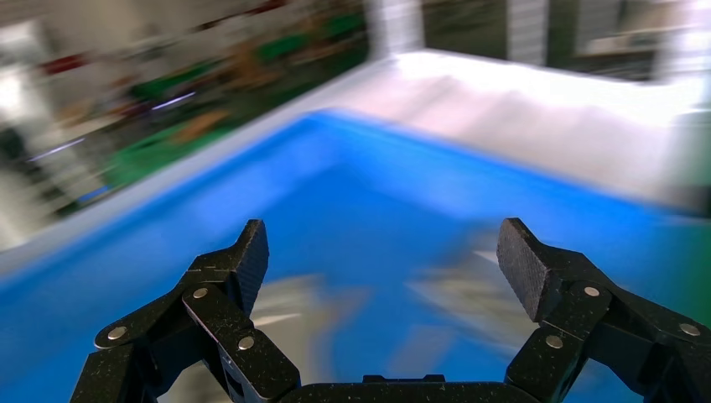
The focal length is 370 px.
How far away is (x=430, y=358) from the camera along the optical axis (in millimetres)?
294

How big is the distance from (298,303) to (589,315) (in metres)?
0.295

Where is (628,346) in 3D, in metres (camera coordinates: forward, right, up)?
(0.097, 0.073, -0.038)

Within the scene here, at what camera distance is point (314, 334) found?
0.329m

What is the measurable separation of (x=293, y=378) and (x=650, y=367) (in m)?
0.093

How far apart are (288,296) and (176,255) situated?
15.2cm

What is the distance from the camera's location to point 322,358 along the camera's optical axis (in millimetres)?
309

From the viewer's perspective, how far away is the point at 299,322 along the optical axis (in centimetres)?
34.0

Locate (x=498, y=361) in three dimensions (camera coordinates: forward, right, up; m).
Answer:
(0.283, 0.111, -0.121)

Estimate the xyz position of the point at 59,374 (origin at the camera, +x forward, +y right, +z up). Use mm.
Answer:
(339, -279, -157)

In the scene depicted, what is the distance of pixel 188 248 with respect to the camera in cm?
42.3

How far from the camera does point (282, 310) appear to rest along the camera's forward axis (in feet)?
1.160

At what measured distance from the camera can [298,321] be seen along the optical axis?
1.124ft

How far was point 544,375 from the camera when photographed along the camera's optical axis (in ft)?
0.253

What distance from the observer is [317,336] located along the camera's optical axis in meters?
0.327
